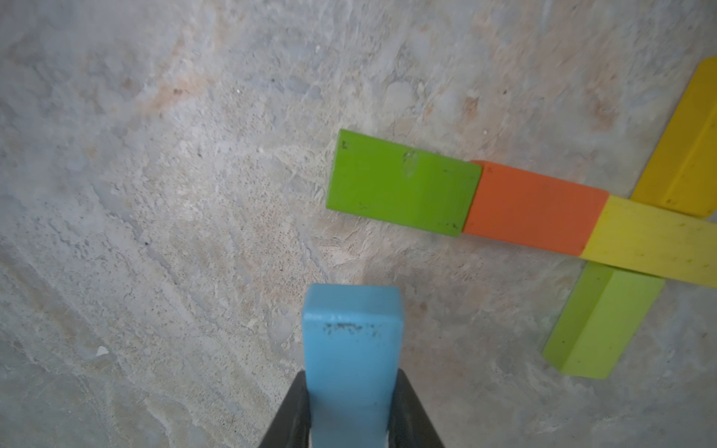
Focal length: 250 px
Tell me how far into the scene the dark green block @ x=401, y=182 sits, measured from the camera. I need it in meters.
0.106 meters.

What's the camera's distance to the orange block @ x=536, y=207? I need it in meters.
0.111 meters.

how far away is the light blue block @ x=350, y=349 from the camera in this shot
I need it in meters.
0.074 meters.

